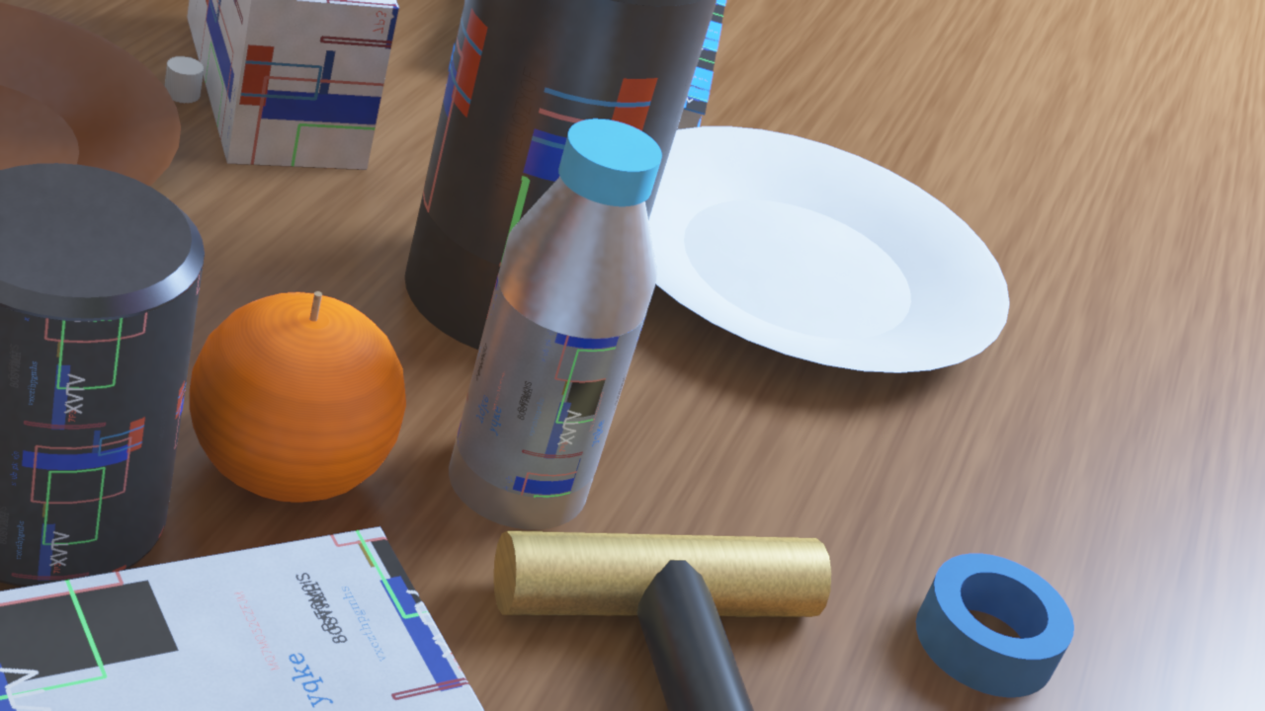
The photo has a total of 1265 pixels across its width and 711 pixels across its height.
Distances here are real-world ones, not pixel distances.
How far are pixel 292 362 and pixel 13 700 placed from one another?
15.6 centimetres

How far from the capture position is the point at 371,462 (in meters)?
0.591

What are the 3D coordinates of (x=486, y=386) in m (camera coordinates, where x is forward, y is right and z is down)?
(0.606, -0.048, 0.010)

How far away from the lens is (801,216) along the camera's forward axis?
0.842 metres

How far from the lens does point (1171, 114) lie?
1055mm

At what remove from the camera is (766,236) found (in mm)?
820

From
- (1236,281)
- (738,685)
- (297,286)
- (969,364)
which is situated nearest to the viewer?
(738,685)

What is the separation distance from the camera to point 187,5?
2.827 feet

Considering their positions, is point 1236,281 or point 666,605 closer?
point 666,605

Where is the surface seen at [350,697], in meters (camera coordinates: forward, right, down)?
(0.475, -0.073, 0.089)

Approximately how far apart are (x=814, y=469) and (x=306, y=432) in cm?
21.4

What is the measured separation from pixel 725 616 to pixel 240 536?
0.537 feet

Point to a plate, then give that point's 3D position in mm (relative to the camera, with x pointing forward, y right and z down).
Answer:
(820, 254), at (819, 84, -45)

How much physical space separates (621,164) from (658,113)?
0.334ft

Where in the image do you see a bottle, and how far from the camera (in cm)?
[560,334], 58.0 cm

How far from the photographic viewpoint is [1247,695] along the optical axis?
65.6 cm

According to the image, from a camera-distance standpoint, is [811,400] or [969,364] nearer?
[811,400]

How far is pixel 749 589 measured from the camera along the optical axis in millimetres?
604

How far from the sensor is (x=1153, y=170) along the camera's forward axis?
0.988 meters
